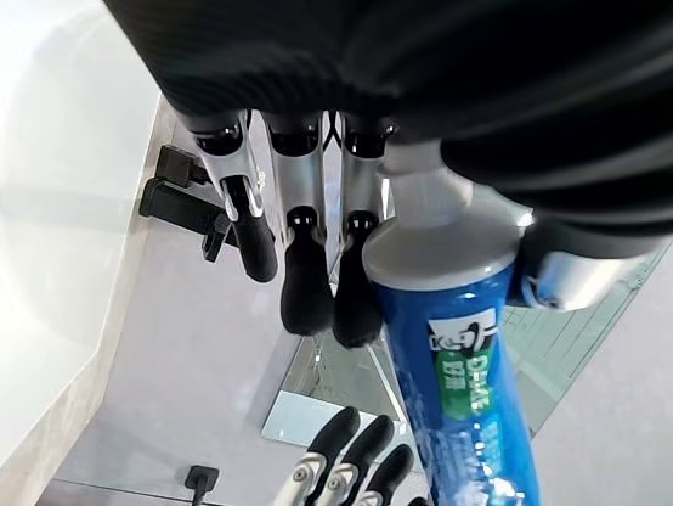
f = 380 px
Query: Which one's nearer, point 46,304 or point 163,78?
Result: Looking at point 46,304 and point 163,78, what sits nearer the lens is point 163,78.
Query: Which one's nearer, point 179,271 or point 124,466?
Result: Looking at point 179,271 and point 124,466, what sits nearer the lens is point 179,271.
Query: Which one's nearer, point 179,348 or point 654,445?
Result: Looking at point 179,348 and point 654,445, what sits nearer the lens is point 179,348.
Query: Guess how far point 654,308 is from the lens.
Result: The camera depth at point 654,308 is 69.9 cm.
